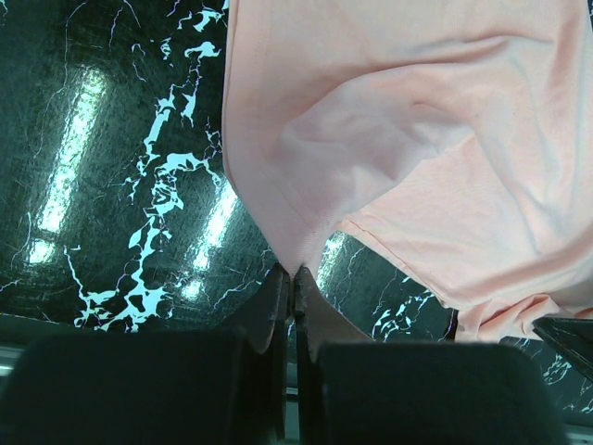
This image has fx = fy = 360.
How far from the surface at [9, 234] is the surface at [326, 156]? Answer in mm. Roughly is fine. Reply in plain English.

The vector from the surface at [326, 156] to the surface at [9, 234] has a length of 221 millimeters.

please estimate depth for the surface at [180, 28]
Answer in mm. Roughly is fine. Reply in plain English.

The camera's distance to the surface at [180, 28] comes out to 234 millimeters.

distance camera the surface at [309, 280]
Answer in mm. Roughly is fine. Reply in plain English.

The surface at [309, 280] lies at roughly 123 millimeters from the camera.

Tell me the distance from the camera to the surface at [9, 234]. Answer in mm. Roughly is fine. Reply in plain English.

The surface at [9, 234] appears at a camera distance of 241 millimeters.

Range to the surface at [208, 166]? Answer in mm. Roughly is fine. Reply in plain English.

Measured from the camera, the surface at [208, 166] is 270 millimeters away.

